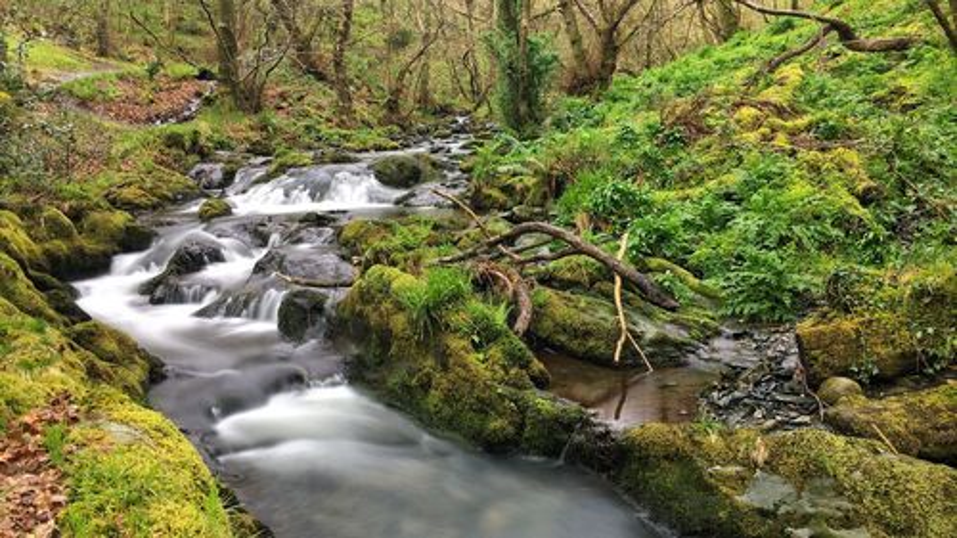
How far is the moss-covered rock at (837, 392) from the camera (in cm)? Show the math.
Opposite edges: (818, 397), (858, 382)
True size ≈ 36.9 cm
Size in the image = sqrt((858 - 818)^2 + (397 - 382)^2) = 43 px
Focal length ≈ 730 px
Distance = focal length * true size / size in the image = 730 * 36.9 / 43 = 626.4 cm
